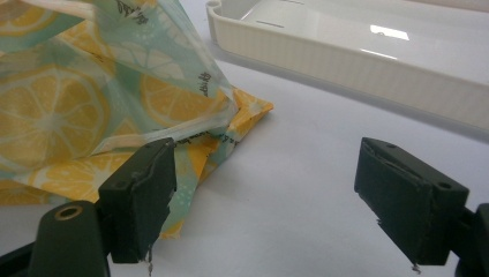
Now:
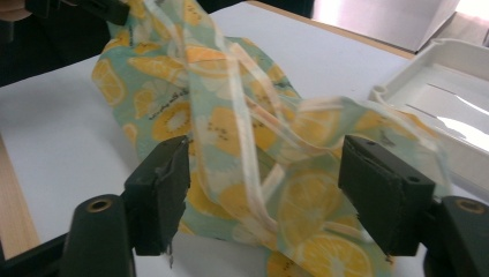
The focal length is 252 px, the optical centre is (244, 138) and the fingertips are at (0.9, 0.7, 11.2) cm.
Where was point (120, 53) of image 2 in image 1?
out of view
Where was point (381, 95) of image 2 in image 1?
[214, 9]
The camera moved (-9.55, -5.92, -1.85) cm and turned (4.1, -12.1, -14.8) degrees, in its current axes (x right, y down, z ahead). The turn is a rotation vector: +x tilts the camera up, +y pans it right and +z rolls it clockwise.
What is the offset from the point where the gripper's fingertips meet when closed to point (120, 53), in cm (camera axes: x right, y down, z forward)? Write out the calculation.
In image 1: out of view, so can't triangulate
Estimated depth ≈ 23.0 cm
Right of the camera = (x - centre x) × depth / focal length = (120 - 244) × 23.0 / 252 = -11.3 cm
Down from the camera = (y - centre y) × depth / focal length = (53 - 138) × 23.0 / 252 = -7.8 cm
From the fingertips = (right, down, depth) - fingertips = (-11.3, -7.8, 23.0) - (0.9, 0.7, 11.2) = (-12.2, -8.5, 11.8) cm
Between the fingers? no
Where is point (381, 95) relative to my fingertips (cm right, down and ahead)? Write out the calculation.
In image 1: (214, 9)
Lens distortion: small
With the camera's turn undone = (214, 9) rotated by (-4.1, 12.1, 14.8) degrees = (298, 33)
Parallax in x = 298 - 381 = -83 px
Pixels from centre = 298 - 244 = 54 px
Depth = (focal length × move right - pixels from centre × move ahead) / parallax = (252 × (-9.55) - 54 × (-1.85)) / (-83) = (-2406.6 - (-99.9)) / (-83) = -2306.7 / (-83) = 27.8 cm
Right of the camera ≈ 15.3 cm
Down from the camera ≈ -4.8 cm
From the fingertips = (right, down, depth) - fingertips = (15.3, -4.8, 27.8) - (0.9, 0.7, 11.2) = (14.4, -5.5, 16.6) cm
Between the fingers? no
